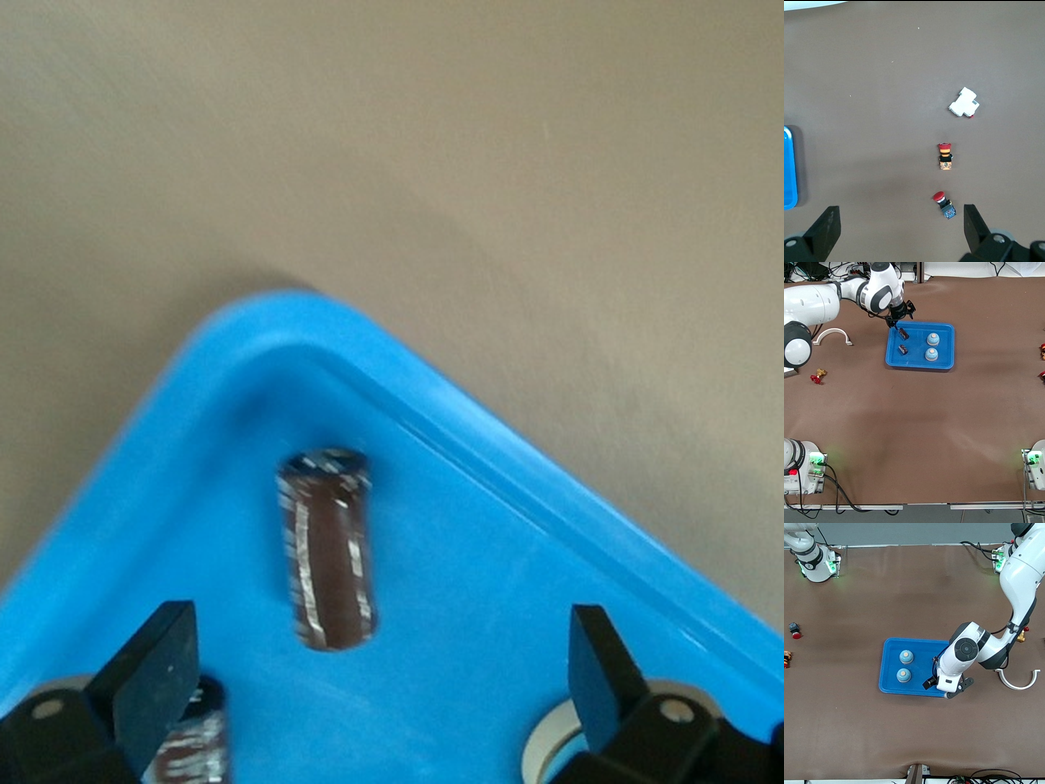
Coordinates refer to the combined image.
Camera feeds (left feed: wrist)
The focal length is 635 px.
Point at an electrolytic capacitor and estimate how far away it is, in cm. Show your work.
Location: (325, 552)
Edge pixels: (285, 554), (370, 546)
Size in pixels = sqrt((370 - 285)^2 + (554 - 546)^2) = 85 px
Real size: about 2.5 cm
Distance = focal length * real size / size in pixels = 635 * 2.5 / 85 = 18.7 cm
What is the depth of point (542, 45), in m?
0.199
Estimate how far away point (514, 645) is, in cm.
24.6
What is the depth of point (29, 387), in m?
0.199
